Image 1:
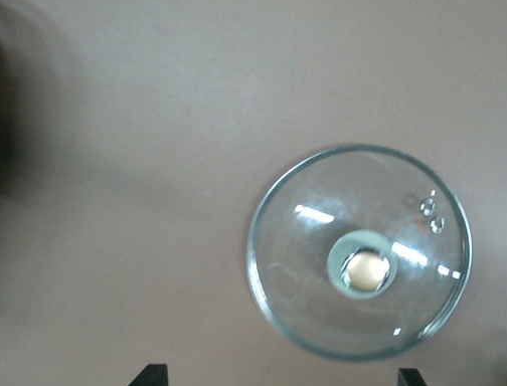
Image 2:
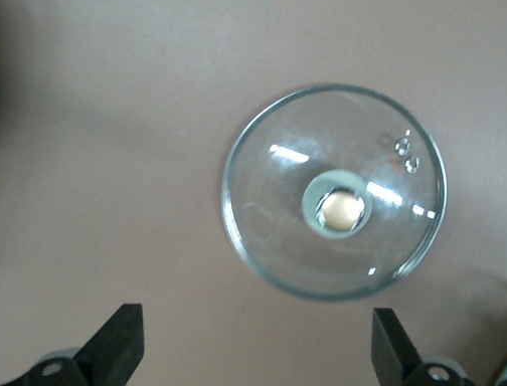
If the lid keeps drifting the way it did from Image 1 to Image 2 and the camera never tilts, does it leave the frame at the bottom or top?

Top

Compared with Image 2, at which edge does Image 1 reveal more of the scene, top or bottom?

Top

